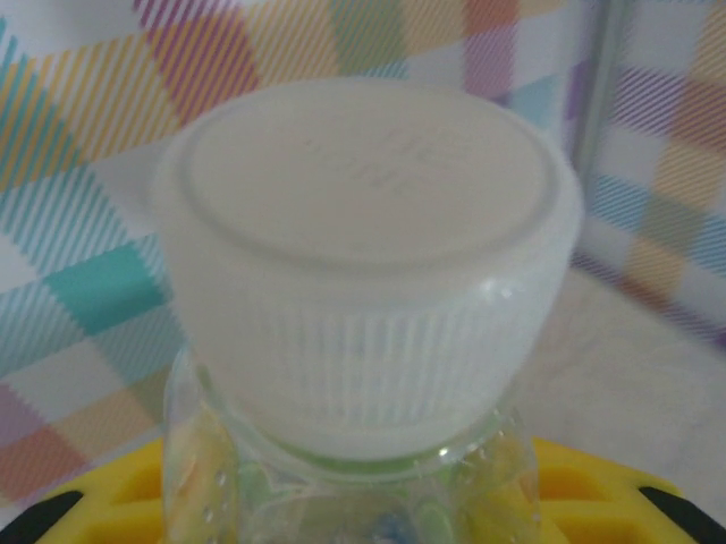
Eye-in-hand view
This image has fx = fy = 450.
<question>which one closer to camera, pixel (x=35, y=251) or pixel (x=661, y=432)?</question>
<answer>pixel (x=35, y=251)</answer>
<question>pixel (x=261, y=81) vs pixel (x=430, y=76), which is further away</question>
<answer>pixel (x=430, y=76)</answer>
<question>Depth-wise, pixel (x=467, y=67) or pixel (x=530, y=116): which comes first?</question>
<answer>pixel (x=467, y=67)</answer>
